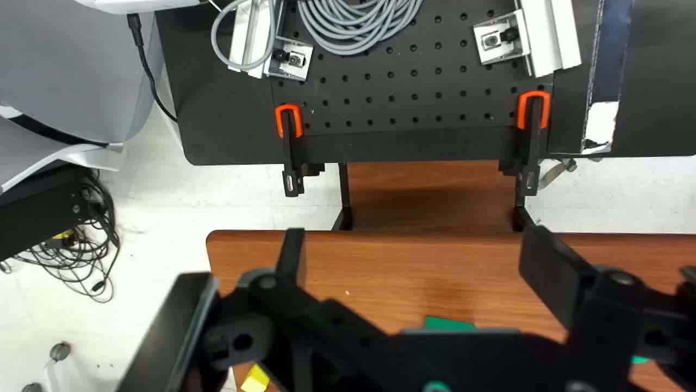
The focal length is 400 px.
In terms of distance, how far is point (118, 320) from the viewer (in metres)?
1.668

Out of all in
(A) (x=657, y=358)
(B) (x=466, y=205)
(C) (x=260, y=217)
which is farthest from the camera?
(C) (x=260, y=217)

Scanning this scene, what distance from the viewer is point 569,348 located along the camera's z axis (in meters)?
0.078

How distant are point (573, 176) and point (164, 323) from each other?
117.9cm

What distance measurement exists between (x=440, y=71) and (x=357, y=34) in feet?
0.300

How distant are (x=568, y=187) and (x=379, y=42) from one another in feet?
2.923

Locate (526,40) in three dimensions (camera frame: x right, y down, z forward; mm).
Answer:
(166, -145, 370)

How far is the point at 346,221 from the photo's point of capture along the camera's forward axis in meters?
1.062

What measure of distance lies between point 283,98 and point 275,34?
2.95 inches

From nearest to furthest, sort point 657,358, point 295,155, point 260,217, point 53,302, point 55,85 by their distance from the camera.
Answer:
point 657,358 → point 295,155 → point 55,85 → point 260,217 → point 53,302

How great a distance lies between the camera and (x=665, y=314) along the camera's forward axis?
110 millimetres

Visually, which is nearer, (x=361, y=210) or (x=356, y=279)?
(x=356, y=279)

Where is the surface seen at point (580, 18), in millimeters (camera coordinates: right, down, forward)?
(214, -163, 367)

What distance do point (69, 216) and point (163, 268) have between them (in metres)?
0.358

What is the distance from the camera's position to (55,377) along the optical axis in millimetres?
1833

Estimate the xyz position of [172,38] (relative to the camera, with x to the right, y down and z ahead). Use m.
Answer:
(-0.212, -0.191, 0.484)

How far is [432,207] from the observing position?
1052 mm

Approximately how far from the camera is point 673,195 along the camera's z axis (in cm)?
104.5

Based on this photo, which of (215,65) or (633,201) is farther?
(633,201)

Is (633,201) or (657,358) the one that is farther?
(633,201)

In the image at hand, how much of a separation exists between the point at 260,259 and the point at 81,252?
54.91 inches

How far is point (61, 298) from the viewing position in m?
1.694

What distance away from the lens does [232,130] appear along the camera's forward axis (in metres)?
0.508
